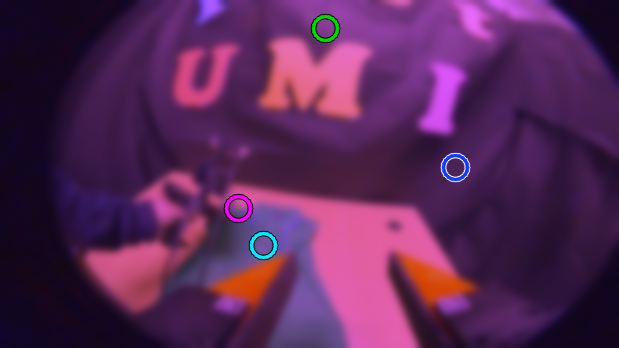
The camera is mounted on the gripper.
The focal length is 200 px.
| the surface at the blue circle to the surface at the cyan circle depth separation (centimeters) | 13 |
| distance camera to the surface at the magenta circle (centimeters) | 64 |
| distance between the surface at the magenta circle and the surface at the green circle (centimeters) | 78 |
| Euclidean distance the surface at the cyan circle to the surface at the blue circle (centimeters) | 75 |
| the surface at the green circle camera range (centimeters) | 51 |
